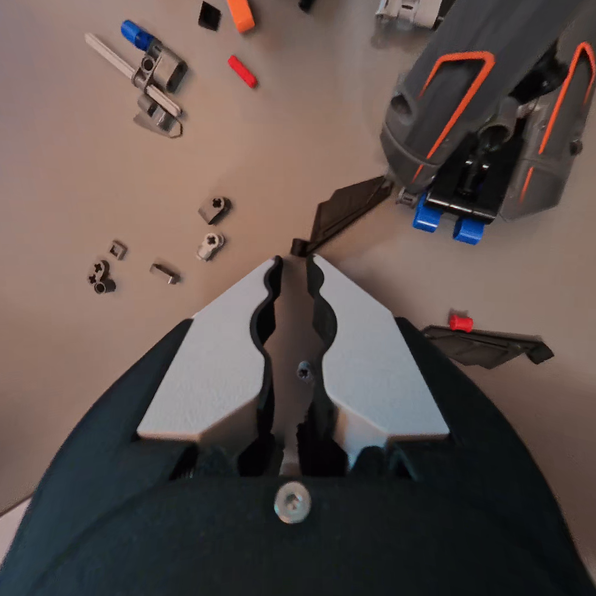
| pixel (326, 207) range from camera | 14.6 centimeters |
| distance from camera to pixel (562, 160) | 10.7 centimeters |
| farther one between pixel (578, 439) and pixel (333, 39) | pixel (578, 439) |
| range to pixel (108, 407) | 6.9 centimeters |
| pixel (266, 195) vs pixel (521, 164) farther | pixel (266, 195) |
